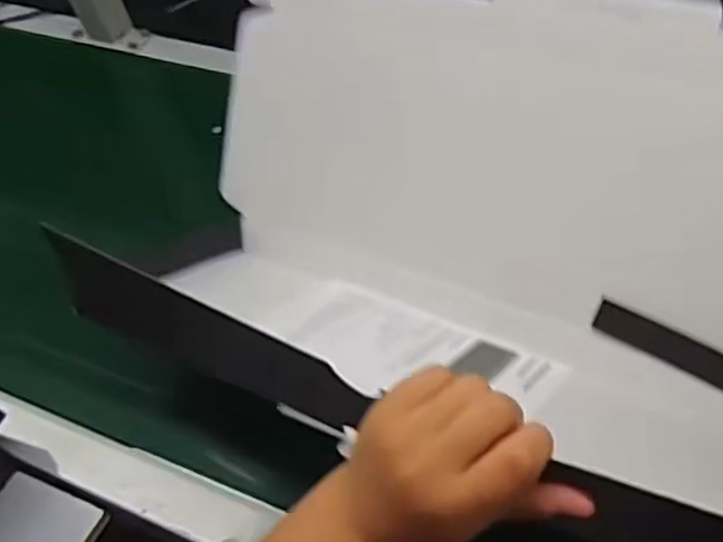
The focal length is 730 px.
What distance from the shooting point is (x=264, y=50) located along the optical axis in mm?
612

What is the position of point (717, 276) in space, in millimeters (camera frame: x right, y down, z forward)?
(237, 4, 468)

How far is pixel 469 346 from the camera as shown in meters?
0.52

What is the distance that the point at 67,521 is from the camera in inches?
20.58

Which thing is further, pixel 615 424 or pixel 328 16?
pixel 328 16

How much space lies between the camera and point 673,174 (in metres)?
0.48

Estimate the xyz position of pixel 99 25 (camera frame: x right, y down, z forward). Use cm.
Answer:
(-27.4, -25.4, 86.3)

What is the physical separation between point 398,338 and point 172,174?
510mm

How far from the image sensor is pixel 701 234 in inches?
18.67

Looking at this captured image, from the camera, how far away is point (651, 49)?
18.85 inches

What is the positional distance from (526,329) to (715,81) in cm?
20.1

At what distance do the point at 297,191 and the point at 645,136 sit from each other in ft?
0.89

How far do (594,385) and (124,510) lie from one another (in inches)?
12.79

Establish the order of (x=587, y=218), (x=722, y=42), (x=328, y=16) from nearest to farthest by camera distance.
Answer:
(x=722, y=42)
(x=587, y=218)
(x=328, y=16)

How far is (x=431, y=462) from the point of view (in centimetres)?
29.1

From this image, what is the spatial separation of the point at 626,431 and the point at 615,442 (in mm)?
10

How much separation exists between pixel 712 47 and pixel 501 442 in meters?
0.31

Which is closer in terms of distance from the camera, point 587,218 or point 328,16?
point 587,218

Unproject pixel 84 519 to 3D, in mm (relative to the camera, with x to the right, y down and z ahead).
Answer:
(-200, 183, 536)

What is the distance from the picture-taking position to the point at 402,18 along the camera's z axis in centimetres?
55.0

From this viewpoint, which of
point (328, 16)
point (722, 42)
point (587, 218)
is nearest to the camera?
point (722, 42)

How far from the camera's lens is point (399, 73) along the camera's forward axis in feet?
1.85

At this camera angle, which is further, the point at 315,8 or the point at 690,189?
the point at 315,8
